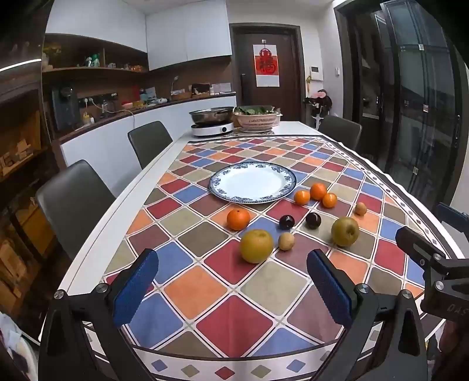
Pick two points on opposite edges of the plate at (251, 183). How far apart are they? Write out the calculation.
Physical span ≈ 21.3 cm
Edge pixels: (209, 182), (296, 182)
Apparent span = 296 - 209 = 87 px
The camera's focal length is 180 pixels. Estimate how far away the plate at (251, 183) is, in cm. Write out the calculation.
Distance = focal length * physical span / apparent span = 180 * 21.3 / 87 = 44.1 cm
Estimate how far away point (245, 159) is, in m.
0.596
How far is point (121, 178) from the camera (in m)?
1.120
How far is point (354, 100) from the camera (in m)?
1.463
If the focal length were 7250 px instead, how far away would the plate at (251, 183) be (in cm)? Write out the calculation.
Distance = focal length * physical span / apparent span = 7250 * 21.3 / 87 = 1775.0 cm
